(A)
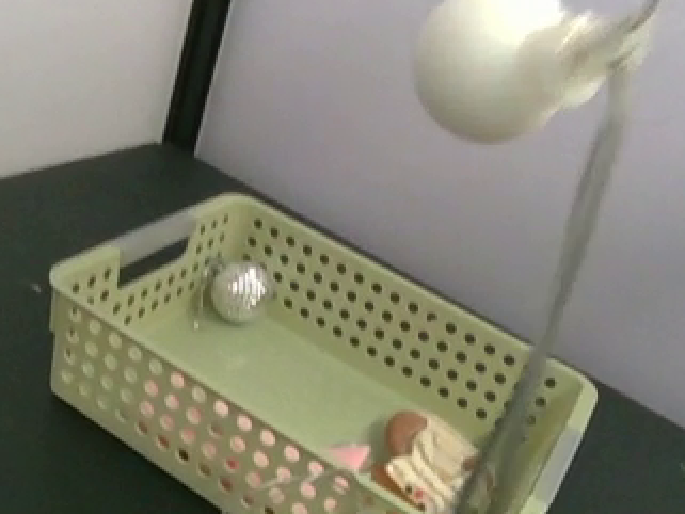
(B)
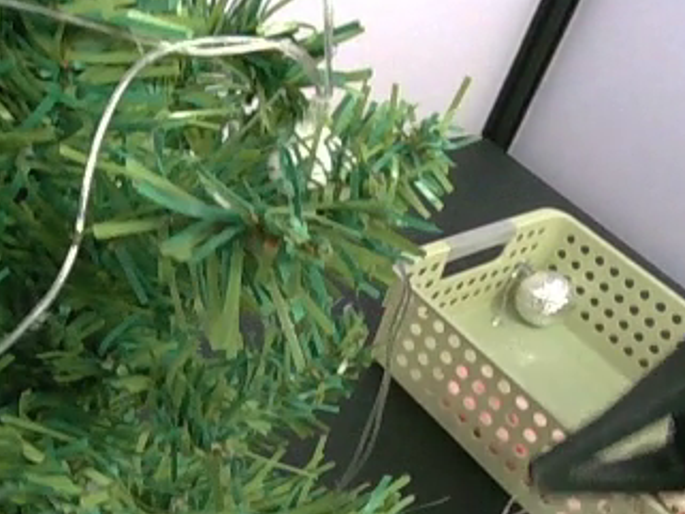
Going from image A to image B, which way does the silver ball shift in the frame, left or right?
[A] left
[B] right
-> [B] right
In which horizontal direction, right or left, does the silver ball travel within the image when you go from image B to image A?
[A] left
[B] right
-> [A] left
